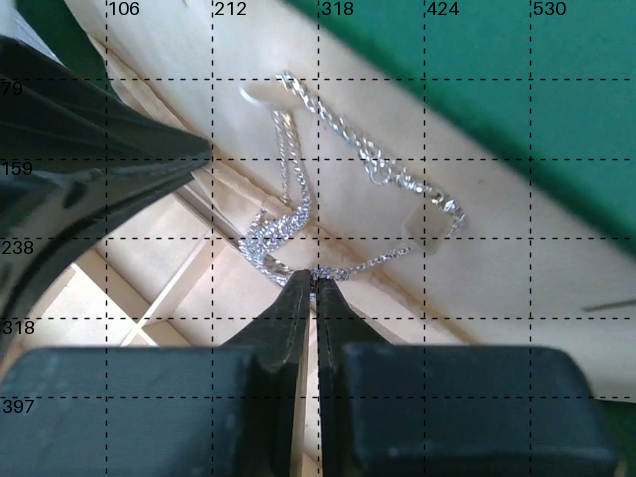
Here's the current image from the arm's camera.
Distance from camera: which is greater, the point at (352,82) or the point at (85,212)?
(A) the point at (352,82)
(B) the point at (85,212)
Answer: (B)
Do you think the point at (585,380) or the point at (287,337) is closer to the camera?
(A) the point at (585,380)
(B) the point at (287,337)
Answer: (A)
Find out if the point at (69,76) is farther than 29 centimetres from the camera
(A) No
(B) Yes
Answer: (A)
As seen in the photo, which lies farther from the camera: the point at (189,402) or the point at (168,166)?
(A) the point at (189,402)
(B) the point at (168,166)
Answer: (B)
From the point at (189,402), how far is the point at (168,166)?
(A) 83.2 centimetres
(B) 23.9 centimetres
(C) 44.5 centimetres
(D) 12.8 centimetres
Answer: (D)
